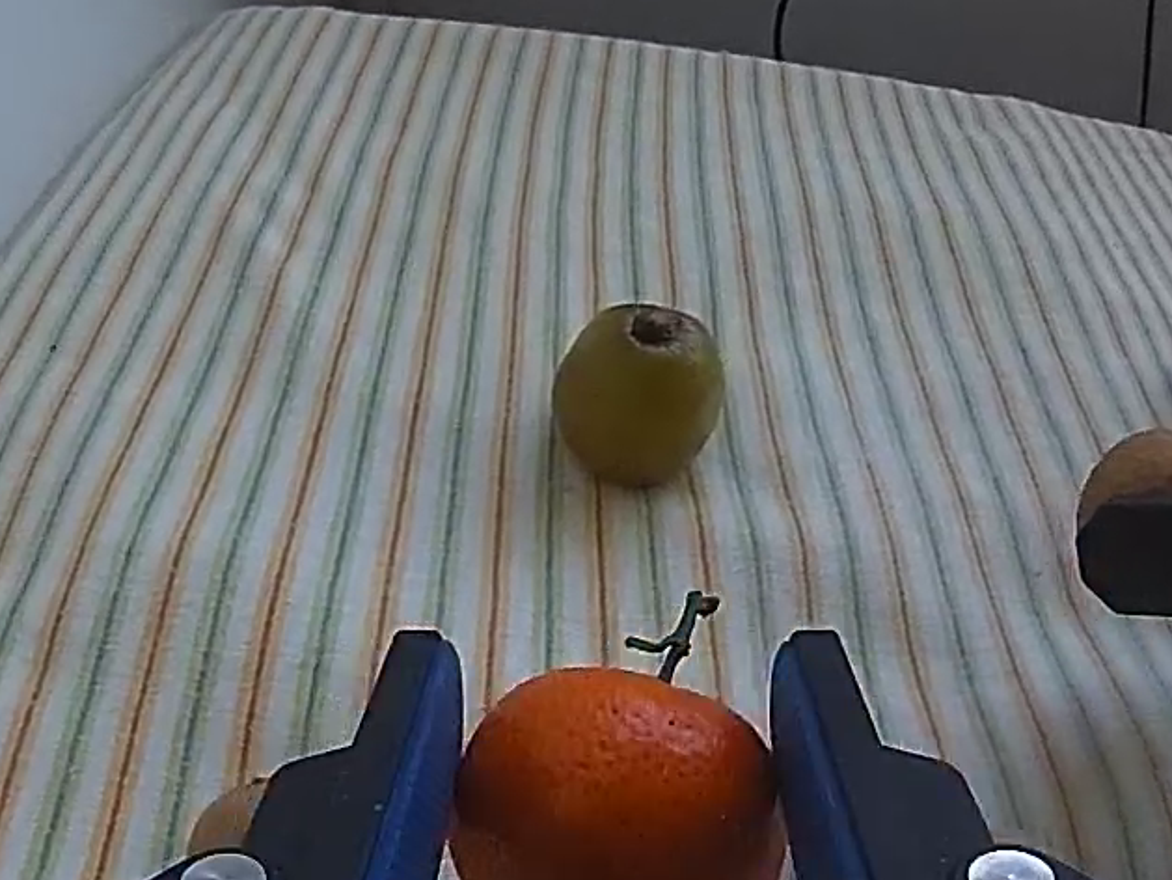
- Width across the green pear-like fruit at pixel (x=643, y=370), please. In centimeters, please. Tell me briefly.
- For the green pear-like fruit at pixel (x=643, y=370), the width is 3.1 cm.
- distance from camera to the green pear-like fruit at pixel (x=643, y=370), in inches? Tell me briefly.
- In camera coordinates, the green pear-like fruit at pixel (x=643, y=370) has a depth of 8.2 in.
